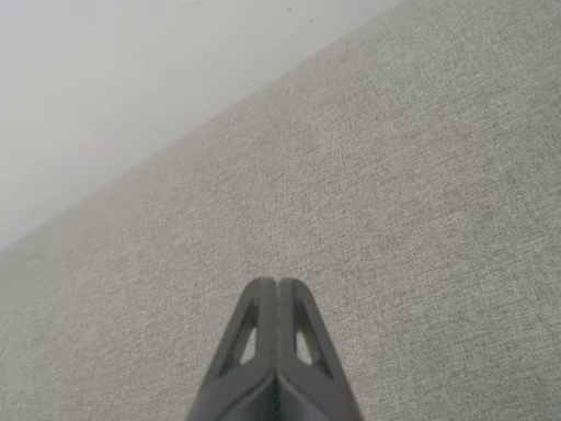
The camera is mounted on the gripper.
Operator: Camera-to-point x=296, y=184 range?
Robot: 28.3 centimetres.
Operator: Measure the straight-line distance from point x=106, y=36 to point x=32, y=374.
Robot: 37.8 centimetres.
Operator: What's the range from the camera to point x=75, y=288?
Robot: 35.6 centimetres.
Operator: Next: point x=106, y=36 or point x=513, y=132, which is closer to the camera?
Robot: Point x=513, y=132.
